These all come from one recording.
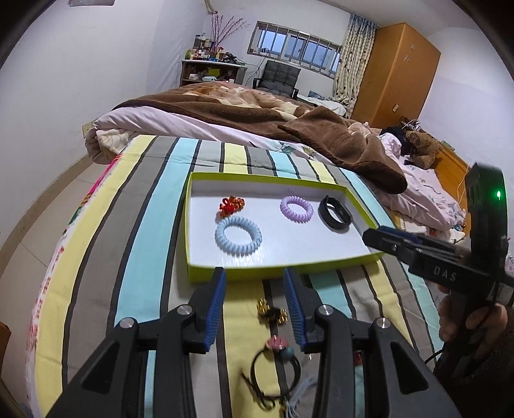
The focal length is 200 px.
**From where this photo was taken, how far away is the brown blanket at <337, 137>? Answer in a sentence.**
Along the camera's viewing axis, the brown blanket at <337, 137> is 66.6 cm out.

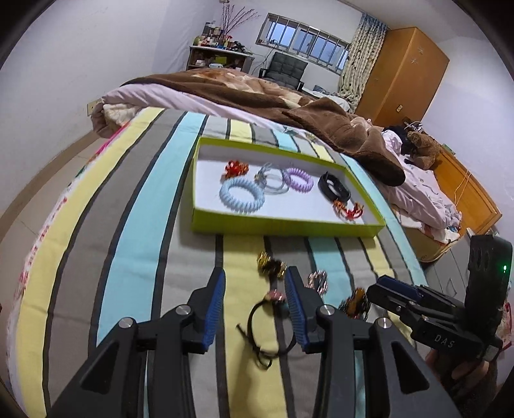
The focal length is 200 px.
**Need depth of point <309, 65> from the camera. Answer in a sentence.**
Point <309, 65> appears at a camera distance of 191.0 cm.

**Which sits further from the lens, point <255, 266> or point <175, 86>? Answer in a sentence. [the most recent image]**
Between point <175, 86> and point <255, 266>, the one lying at greater depth is point <175, 86>.

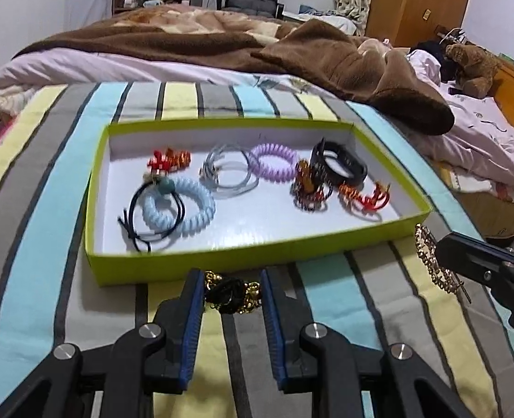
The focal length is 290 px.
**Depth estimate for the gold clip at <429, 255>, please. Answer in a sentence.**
Along the camera's viewing axis, the gold clip at <429, 255> is 14.8 cm out.

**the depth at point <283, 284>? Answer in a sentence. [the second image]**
The distance between the lens and point <283, 284> is 18.4 cm.

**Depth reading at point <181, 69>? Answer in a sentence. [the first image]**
In camera coordinates, point <181, 69> has a depth of 173.8 cm.

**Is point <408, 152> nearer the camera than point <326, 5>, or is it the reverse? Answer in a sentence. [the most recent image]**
Of point <408, 152> and point <326, 5>, the camera is closer to point <408, 152>.

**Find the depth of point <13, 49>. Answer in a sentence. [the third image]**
The camera's distance to point <13, 49> comes out to 88.0 cm.

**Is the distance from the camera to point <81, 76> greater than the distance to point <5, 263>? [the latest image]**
yes

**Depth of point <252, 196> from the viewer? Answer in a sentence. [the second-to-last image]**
Point <252, 196> is at a depth of 25.0 cm.

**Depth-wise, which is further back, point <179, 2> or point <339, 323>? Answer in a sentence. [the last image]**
Measured from the camera, the farther of point <179, 2> and point <339, 323> is point <179, 2>.

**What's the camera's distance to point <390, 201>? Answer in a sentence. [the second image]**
The camera depth at point <390, 201> is 66.6 cm.

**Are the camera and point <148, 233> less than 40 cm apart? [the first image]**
yes

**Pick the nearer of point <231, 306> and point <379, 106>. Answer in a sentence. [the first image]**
When point <231, 306> and point <379, 106> are compared by distance to the camera, the closer is point <231, 306>.

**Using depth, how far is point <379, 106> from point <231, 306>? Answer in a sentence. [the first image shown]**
Point <379, 106> and point <231, 306> are 222.1 cm apart.

